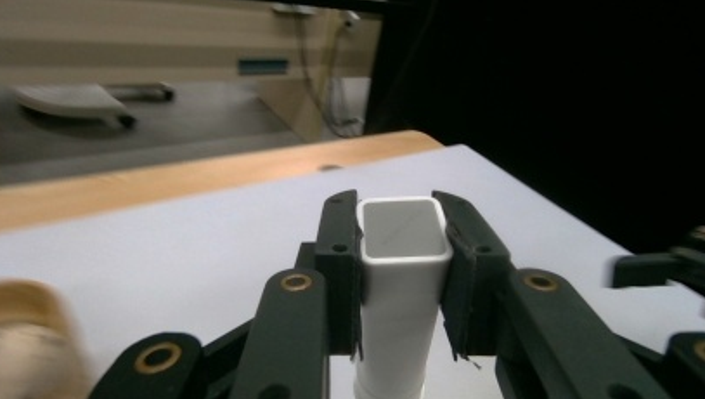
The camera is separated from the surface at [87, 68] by one hundred fourteen centimetres.
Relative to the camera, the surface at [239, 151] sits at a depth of one hundred sixty-three centimetres.
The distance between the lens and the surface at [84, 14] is one hundred six centimetres.
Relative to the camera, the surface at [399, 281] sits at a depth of nine centimetres.
